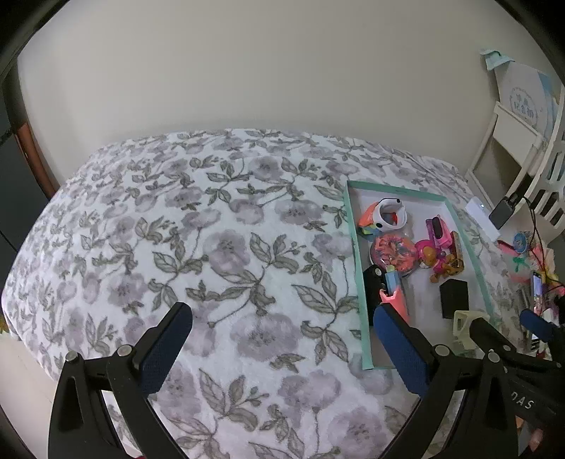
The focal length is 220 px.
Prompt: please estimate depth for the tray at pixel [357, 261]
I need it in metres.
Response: 0.269

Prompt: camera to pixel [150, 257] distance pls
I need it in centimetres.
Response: 28.9

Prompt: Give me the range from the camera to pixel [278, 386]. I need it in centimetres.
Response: 19.6

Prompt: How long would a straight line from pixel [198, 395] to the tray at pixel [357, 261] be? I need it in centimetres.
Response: 25.3

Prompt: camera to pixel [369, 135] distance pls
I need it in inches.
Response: 20.0

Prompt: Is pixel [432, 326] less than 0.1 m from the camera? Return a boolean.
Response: false

